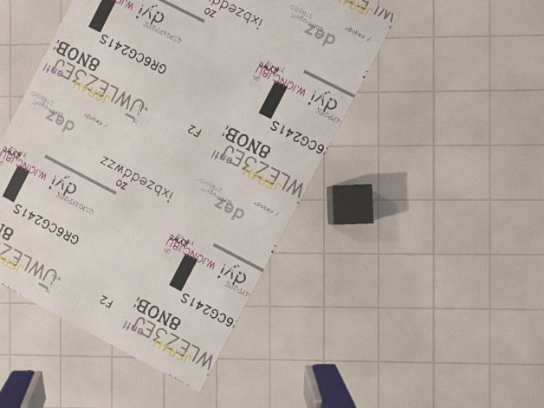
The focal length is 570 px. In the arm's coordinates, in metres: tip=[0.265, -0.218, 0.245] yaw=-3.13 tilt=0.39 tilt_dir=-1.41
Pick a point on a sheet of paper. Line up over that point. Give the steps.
Sheet of paper: pixel (165, 164)
Where the gripper would land: (208, 286)
Error right in the image ≈ -0.029 m
Error up in the image ≈ 0.087 m
Image right, in the arm's axes = (cos(yaw), sin(yaw)) = (cos(-3.13), sin(-3.13)) = (-1.000, -0.012)
Image up, in the arm's axes = (-sin(yaw), cos(yaw)) = (0.012, -1.000)
Move = error right * image right + error up * image up = -0.029 * (-1.000, -0.012) + 0.087 * (0.012, -1.000) = (0.030, -0.087) m
Target = tip + move = (0.265, -0.218) + (0.030, -0.087) = (0.295, -0.305) m
Length of the move = sqrt(0.030^2 + (-0.087)^2) = 0.092 m
Already lined up (within 0.02 m)? 0.092 >= 0.02, so no
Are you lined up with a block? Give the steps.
Block: pixel (350, 204)
Where the gripper would land: (208, 286)
Error right in the image ≈ 0.095 m
Error up in the image ≈ 0.056 m
Image right, in the arm's axes = (cos(yaw), sin(yaw)) = (cos(-3.13), sin(-3.13)) = (-1.000, -0.012)
Image up, in the arm's axes = (-sin(yaw), cos(yaw)) = (0.012, -1.000)
Move = error right * image right + error up * image up = 0.095 * (-1.000, -0.012) + 0.056 * (0.012, -1.000) = (-0.094, -0.057) m
Target = tip + move = (0.265, -0.218) + (-0.094, -0.057) = (0.171, -0.275) m
Length of the move = sqrt((-0.094)^2 + (-0.057)^2) = 0.110 m
Lined up (within 0.02 m)? 0.110 >= 0.02, so no
